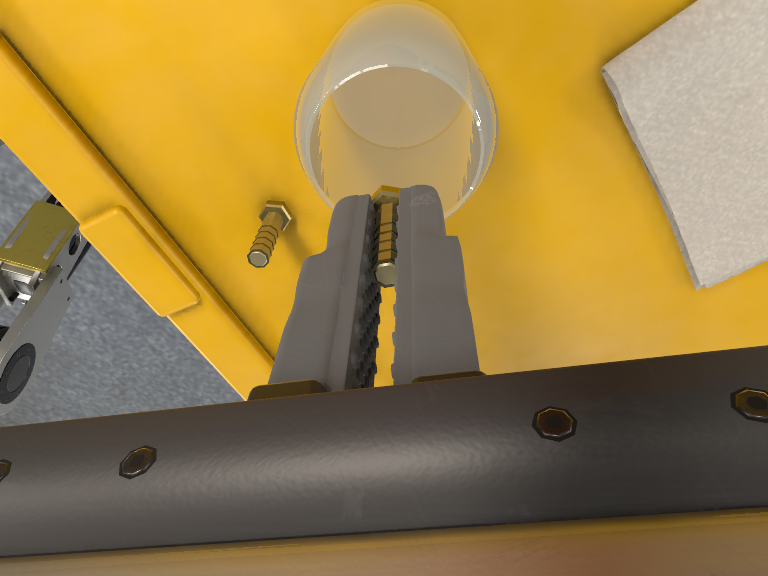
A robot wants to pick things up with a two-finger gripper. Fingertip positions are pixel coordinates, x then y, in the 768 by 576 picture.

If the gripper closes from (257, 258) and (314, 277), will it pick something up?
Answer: No

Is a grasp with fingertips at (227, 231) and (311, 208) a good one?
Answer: Yes

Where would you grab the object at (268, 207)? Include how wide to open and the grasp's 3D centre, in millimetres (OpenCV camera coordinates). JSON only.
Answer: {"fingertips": [[242, 212], [302, 237]], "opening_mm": 33, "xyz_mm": [-58, -33, 276]}

